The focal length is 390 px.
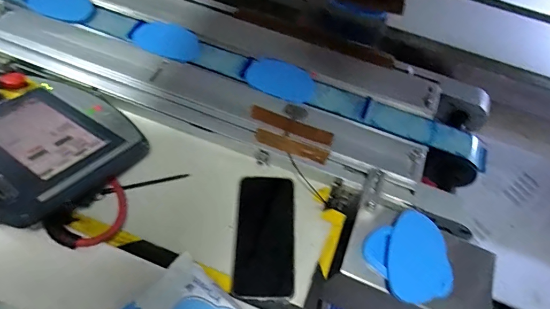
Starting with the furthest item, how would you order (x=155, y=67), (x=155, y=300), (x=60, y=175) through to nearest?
1. (x=155, y=67)
2. (x=60, y=175)
3. (x=155, y=300)

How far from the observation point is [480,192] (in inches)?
43.87

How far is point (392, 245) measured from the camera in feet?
1.560

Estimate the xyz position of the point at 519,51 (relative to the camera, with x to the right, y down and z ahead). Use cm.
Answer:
(54.2, -22.8, 87.0)

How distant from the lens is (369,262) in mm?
474

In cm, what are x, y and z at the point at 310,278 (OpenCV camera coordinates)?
(4.5, 15.8, 50.1)

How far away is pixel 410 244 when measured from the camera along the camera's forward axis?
0.475 metres

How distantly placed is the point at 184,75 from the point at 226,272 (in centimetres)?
30.4

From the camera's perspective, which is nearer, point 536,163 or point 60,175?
point 60,175

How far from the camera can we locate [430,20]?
887mm

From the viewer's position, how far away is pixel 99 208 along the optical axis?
542 mm

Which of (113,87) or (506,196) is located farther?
(506,196)

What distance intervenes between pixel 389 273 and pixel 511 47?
683 mm

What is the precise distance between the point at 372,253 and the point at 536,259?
2.565 ft

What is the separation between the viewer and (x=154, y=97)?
0.590m

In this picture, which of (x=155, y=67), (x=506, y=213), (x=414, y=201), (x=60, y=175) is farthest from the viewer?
(x=506, y=213)

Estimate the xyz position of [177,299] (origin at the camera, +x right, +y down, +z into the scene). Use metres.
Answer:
(-0.094, 0.141, 0.382)

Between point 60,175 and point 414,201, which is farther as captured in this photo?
point 414,201

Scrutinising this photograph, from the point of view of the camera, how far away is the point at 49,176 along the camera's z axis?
1.481 feet

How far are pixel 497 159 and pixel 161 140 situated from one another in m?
1.025

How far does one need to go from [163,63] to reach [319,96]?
0.247 metres

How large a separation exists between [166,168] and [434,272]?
1.230 ft

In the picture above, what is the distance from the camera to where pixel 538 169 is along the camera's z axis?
1146 mm
